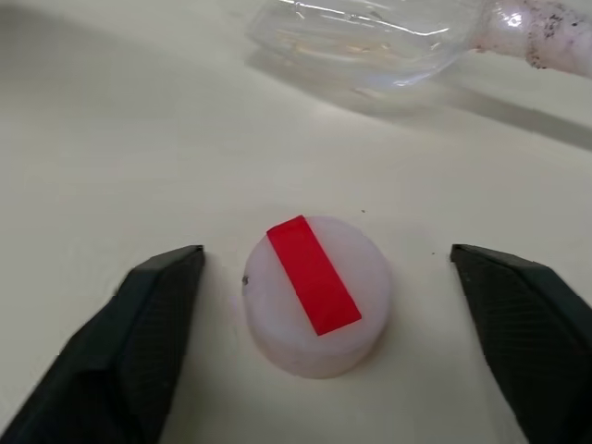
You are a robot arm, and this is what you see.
viewer distance to the red-and-white cap seen at column 314, row 291 = 3 inches
